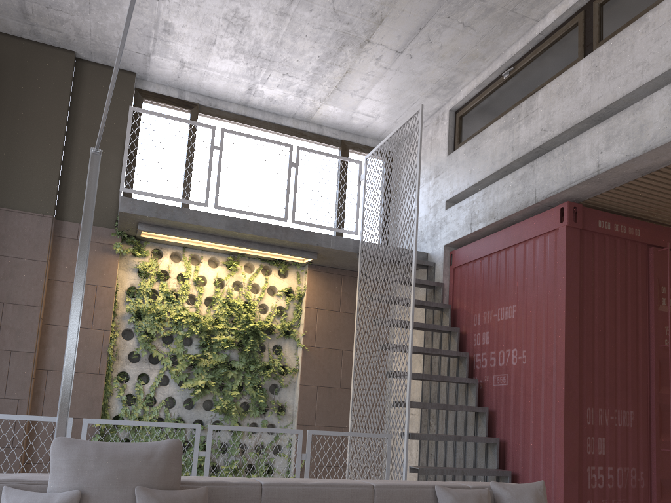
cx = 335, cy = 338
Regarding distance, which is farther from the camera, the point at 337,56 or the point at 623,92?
the point at 337,56

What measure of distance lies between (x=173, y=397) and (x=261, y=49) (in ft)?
13.5

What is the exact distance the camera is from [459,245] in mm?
6886

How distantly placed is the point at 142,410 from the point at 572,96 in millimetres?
5547

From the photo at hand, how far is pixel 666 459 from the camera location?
5.31 metres

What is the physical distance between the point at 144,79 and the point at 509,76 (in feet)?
14.3

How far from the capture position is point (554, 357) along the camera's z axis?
5.16m

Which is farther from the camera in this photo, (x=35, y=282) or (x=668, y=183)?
(x=35, y=282)

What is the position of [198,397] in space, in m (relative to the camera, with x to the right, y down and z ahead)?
(-1.65, 0.71, 6.92)

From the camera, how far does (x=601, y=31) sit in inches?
198

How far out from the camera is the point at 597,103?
4824mm

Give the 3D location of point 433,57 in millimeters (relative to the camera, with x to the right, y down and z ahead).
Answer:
(1080, -3096, 6335)

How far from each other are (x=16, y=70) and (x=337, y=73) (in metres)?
3.59

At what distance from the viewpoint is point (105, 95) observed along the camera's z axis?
6827 millimetres

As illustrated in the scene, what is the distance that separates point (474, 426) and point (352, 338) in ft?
7.45

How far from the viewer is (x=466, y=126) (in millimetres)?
6903

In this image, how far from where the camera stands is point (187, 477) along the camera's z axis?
293cm

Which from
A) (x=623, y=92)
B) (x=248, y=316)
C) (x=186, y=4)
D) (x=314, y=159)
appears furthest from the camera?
(x=314, y=159)

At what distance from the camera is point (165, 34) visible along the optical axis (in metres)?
6.23

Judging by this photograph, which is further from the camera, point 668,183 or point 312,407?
point 312,407

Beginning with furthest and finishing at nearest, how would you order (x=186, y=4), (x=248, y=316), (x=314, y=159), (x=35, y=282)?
(x=314, y=159) → (x=248, y=316) → (x=35, y=282) → (x=186, y=4)

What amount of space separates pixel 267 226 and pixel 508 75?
307 cm

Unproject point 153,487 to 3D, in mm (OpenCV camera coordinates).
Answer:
(-797, 654, 2510)
